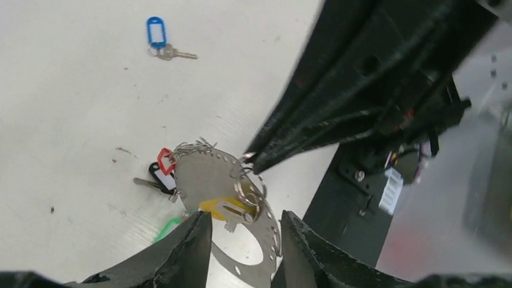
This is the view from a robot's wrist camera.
Query: If the blue-tagged key at (x=156, y=36) gets picked up only if it is not farther from the camera than the yellow tag at (x=217, y=206), does the blue-tagged key at (x=156, y=36) get picked up?
Result: no
Query: Moving straight at a fixed speed, which of the yellow tag at (x=217, y=206) or the blue-tagged key at (x=156, y=36) would take the camera more seconds to touch?
Result: the blue-tagged key
Query: Turning the photo upside down by spinning it 180 degrees, on which side would the blue-tagged key at (x=156, y=36) appear, left or right?
Result: right
Query: Would the blue-tagged key at (x=156, y=36) mostly fit inside a crop of the image's left half?
Result: yes
